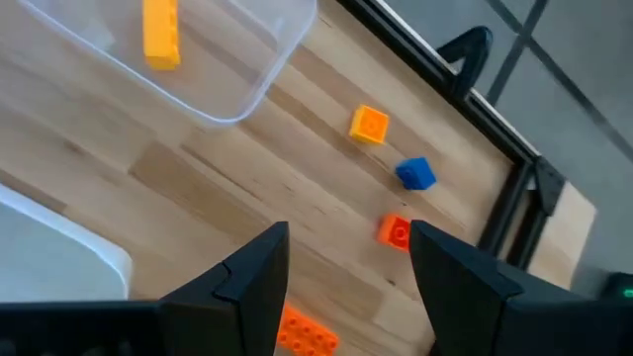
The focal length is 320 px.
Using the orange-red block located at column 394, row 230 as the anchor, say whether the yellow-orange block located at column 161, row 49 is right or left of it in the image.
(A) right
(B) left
B
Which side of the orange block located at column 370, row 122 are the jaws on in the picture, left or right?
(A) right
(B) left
B
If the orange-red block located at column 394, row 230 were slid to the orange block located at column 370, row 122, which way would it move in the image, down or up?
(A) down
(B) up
B
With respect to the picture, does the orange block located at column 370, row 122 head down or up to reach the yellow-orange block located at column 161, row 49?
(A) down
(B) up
B
